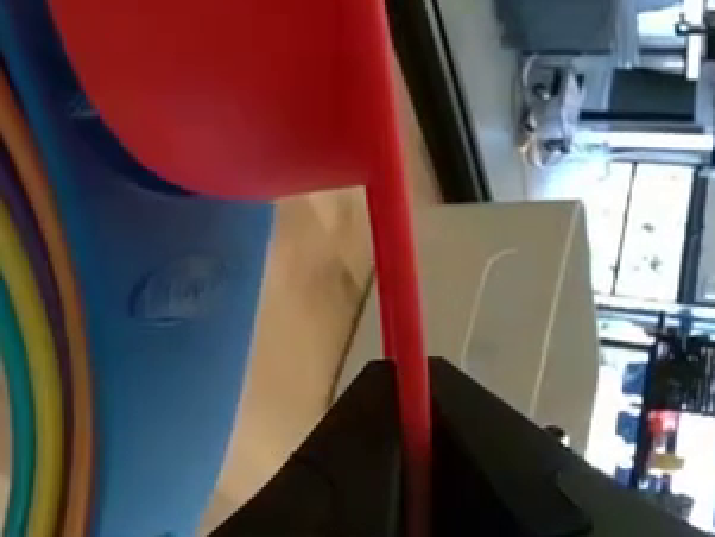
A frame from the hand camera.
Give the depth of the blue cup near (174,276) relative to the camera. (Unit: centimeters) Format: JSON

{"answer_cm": 11.7}

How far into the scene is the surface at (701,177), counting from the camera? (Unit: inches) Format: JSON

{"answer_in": 135.0}

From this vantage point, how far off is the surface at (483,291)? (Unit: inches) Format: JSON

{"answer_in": 13.2}

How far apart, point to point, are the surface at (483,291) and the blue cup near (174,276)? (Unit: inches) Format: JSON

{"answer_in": 9.2}

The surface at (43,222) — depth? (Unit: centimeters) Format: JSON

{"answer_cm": 10.3}

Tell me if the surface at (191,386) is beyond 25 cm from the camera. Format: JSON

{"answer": false}

